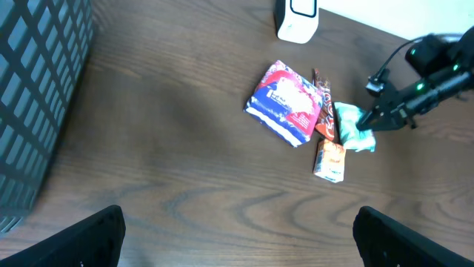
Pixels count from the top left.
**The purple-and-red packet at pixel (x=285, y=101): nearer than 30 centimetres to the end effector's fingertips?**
no

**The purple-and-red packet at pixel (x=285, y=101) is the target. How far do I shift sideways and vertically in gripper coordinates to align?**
9.1 centimetres to the right / 7.5 centimetres down

